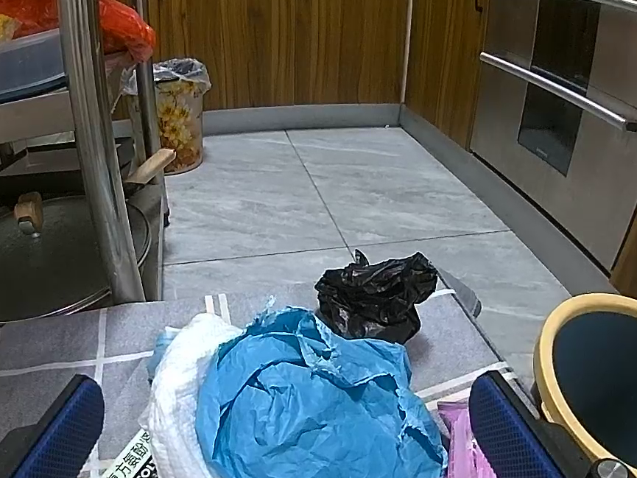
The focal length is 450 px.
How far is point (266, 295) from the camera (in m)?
0.495
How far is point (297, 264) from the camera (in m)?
0.940
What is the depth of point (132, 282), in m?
0.476
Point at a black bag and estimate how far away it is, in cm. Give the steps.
Location: (364, 298)
Opposite edges: (318, 294), (426, 298)
Span in the image = sqrt((426 - 318)^2 + (298 - 294)^2) = 108 px
Physical span: about 10.4 cm
Distance from the camera = focal length * physical span / span in the image = 450 * 10.4 / 108 = 43.3 cm
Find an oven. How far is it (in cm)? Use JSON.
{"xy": [585, 22], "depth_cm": 65.7}
